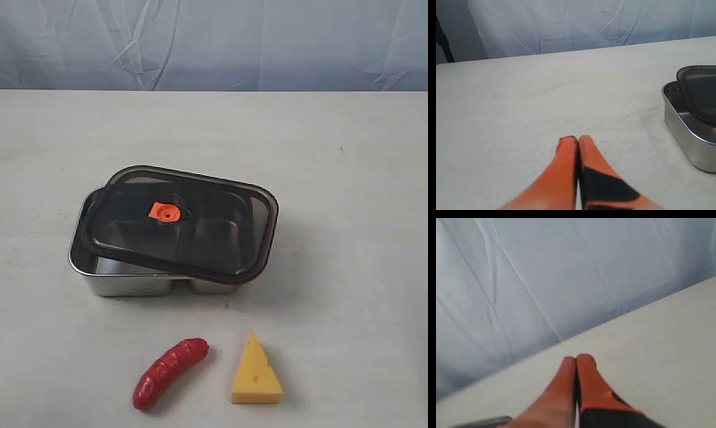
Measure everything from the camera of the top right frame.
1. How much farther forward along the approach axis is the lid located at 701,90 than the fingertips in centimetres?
20.0 centimeters.
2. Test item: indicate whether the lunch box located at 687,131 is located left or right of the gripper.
Right.
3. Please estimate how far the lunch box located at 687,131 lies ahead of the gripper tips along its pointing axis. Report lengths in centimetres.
13.8 centimeters.
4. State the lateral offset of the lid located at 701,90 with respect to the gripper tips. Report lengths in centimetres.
18.2 centimeters right.
